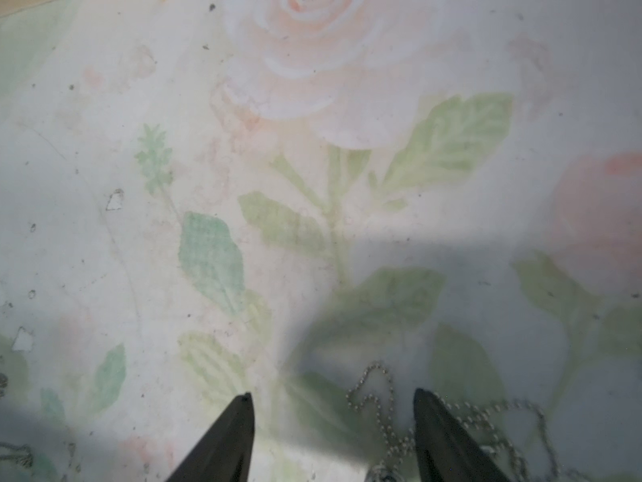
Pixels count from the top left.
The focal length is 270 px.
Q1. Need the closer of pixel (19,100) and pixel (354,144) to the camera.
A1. pixel (354,144)

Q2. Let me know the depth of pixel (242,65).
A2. approx. 140 millimeters

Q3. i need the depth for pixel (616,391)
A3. approx. 88 millimeters

